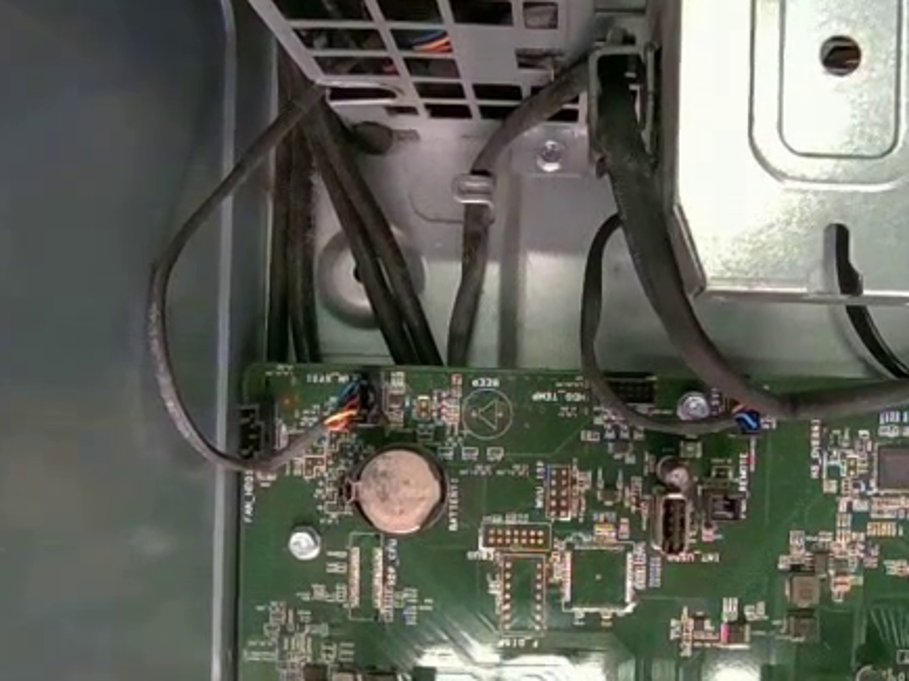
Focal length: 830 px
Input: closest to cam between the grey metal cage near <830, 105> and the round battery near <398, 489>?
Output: grey metal cage
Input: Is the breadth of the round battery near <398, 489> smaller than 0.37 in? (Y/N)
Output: N
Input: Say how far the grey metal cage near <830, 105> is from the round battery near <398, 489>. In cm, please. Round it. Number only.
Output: 13
